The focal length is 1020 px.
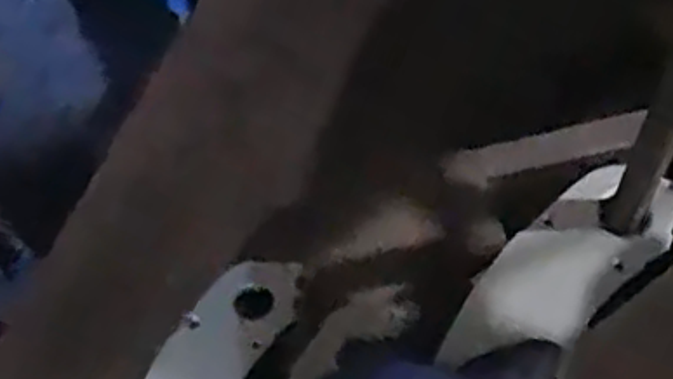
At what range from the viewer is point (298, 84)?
0.72 meters

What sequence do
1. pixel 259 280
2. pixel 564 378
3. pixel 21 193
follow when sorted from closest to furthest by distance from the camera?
pixel 564 378 < pixel 259 280 < pixel 21 193

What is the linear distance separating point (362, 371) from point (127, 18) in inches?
31.83

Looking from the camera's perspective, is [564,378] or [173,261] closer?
[564,378]

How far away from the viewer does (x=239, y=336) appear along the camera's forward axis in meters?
0.61

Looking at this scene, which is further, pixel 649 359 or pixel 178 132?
pixel 178 132

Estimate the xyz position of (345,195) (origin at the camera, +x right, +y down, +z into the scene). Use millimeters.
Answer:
(6, 4, 701)

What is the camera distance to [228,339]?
610 millimetres

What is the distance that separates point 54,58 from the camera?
3.567ft

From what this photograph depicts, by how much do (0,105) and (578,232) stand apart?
27.11 inches

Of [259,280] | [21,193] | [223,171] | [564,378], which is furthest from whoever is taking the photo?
[21,193]

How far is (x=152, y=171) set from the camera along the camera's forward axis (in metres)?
0.71

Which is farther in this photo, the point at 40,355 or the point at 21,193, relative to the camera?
the point at 21,193

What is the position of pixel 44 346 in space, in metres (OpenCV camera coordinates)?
(-0.189, 0.102, 0.668)

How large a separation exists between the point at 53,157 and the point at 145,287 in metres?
0.47

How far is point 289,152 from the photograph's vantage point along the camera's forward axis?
0.71 metres

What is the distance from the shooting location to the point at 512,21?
27.19 inches

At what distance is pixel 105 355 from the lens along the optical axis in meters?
0.67

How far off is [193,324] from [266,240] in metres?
0.10

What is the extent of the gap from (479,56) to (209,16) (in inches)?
7.66

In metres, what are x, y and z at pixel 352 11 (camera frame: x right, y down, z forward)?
(0.011, -0.126, 0.726)

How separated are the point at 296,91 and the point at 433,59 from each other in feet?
0.32

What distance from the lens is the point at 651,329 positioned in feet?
1.59
